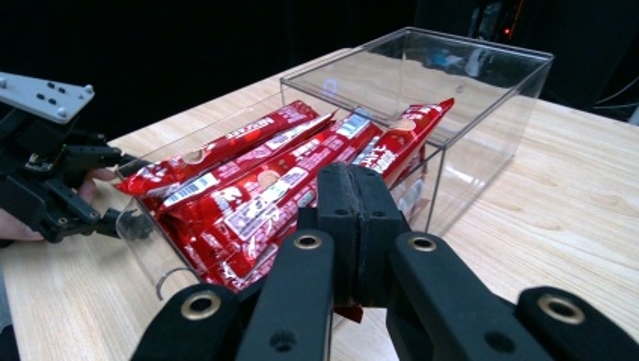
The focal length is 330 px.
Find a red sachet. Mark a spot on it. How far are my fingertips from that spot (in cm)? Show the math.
Where the fingertips would meet: pixel (344, 199), depth ~ 11.2 cm
Red sachet: pixel (158, 179), depth ~ 19.7 cm
Forward = object depth - fingertip depth = 19.7 - 11.2 = 8.5 cm
Right of the fingertips ~ -10.5 cm
Down from the fingertips ~ -0.7 cm
Total distance = sqrt(forward**2 + right**2 + down**2) = sqrt(8.5**2 + (-10.5)**2 + (-0.7)**2) = 13.5 cm
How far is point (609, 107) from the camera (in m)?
1.670
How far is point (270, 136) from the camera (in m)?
0.237
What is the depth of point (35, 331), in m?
0.233
